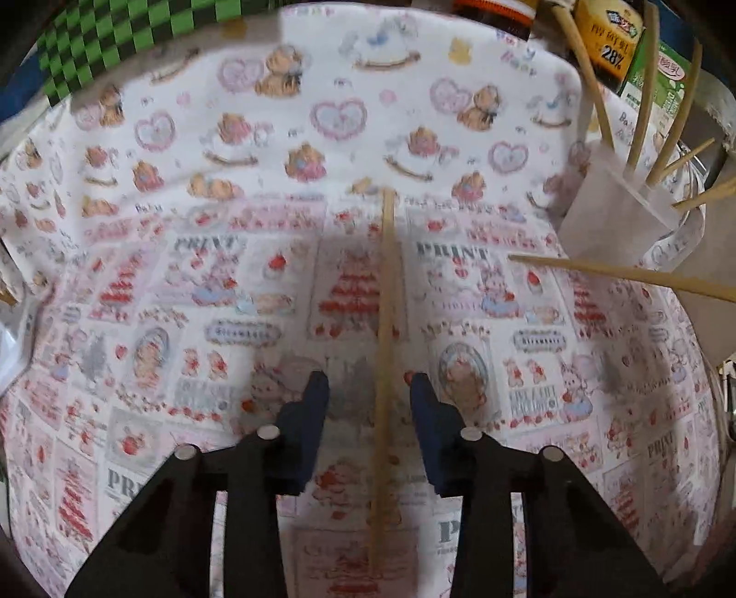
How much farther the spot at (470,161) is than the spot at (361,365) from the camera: 1.9 in.
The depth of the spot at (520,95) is 5.1 in.
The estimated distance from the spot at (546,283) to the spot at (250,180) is 9.2 in.
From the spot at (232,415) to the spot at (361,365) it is 2.7 in.
